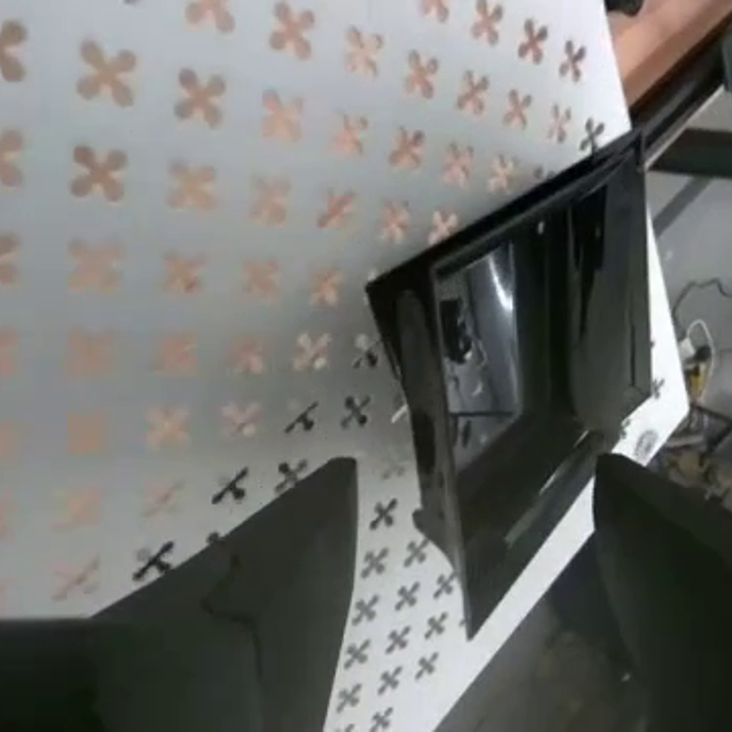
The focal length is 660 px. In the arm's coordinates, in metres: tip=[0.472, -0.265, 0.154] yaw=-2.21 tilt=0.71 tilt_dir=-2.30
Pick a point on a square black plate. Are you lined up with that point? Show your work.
Square black plate: at (537, 348)
Spot straight below the gripper: (394, 430)
Error right in the image: about 0.026 m
Error up in the image: about 0.013 m
Image right, in the arm's axes = (cos(yaw), sin(yaw)) = (cos(-2.21), sin(-2.21)) = (-0.597, -0.803)
Image up, in the arm's axes = (-sin(yaw), cos(yaw)) = (0.803, -0.597)
Move = error right * image right + error up * image up = 0.026 * (-0.597, -0.803) + 0.013 * (0.803, -0.597) = (-0.005, -0.029) m
Target = tip + move = (0.472, -0.265) + (-0.005, -0.029) = (0.467, -0.294) m
Distance to move = sqrt((-0.005)^2 + (-0.029)^2) = 0.029 m
Lined up (within 0.02 m)? 0.029 >= 0.02, so no
